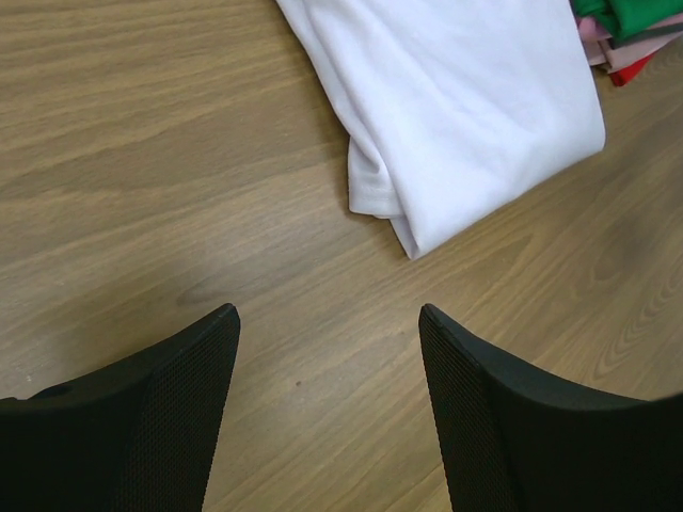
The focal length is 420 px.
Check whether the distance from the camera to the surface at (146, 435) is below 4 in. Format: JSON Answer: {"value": true}
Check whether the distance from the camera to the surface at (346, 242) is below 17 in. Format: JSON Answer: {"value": true}
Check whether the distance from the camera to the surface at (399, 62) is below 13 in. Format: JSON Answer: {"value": true}
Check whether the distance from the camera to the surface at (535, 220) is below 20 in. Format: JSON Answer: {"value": true}
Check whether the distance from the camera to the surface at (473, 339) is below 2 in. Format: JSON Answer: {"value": false}
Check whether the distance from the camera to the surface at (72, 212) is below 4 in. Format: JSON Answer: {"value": false}
